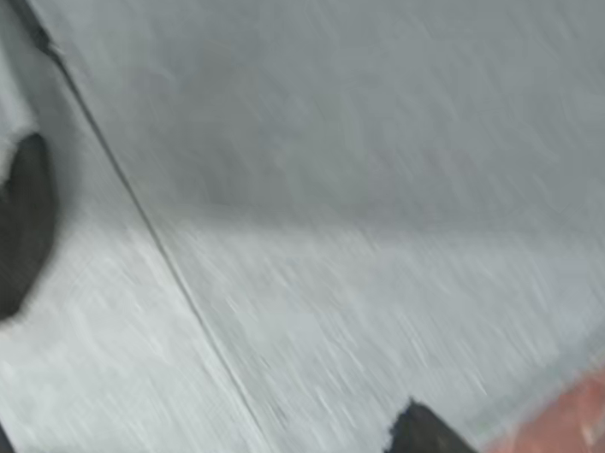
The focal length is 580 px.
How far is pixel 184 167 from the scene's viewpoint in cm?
16.7

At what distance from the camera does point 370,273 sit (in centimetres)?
18.7

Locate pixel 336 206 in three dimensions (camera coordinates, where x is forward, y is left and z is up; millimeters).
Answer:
(181, -9, 6)

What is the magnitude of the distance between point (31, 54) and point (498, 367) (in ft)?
0.532

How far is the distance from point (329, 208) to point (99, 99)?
0.243ft

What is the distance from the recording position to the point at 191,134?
0.166m

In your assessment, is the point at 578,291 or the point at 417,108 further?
the point at 578,291

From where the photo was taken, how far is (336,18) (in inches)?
6.84

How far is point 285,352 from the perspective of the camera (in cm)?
18.4

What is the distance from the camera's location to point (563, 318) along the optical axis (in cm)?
20.6

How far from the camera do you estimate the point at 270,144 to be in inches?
6.82

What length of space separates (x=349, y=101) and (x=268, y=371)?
77 mm

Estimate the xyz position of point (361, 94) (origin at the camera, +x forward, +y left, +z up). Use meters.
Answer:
(0.178, -0.017, 0.037)

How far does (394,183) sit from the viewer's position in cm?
18.4

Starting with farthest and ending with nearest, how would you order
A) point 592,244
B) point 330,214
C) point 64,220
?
1. point 592,244
2. point 330,214
3. point 64,220

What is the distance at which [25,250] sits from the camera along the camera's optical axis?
0.486 ft

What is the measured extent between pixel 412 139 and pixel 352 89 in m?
0.022

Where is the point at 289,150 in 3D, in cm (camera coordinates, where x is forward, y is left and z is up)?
(17.5, 0.4, 2.1)

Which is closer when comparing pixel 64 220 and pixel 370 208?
pixel 64 220

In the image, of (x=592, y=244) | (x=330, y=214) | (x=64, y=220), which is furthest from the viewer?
(x=592, y=244)

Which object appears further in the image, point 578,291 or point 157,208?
point 578,291

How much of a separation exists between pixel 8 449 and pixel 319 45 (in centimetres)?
14.4

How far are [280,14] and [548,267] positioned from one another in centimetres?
10.5
